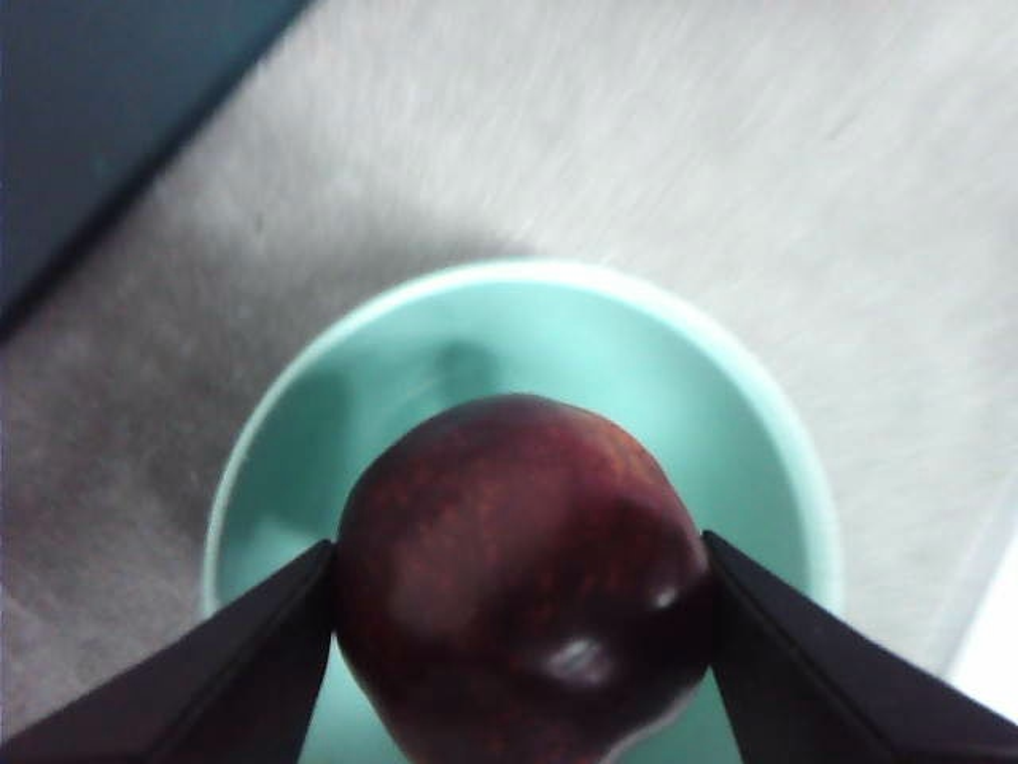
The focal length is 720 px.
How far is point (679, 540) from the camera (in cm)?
10.6
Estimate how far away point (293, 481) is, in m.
0.162
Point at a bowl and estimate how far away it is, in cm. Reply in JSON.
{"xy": [592, 338], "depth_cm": 17.4}
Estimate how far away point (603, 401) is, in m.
0.189
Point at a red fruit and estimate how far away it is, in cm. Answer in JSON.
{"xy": [525, 576], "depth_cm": 9.6}
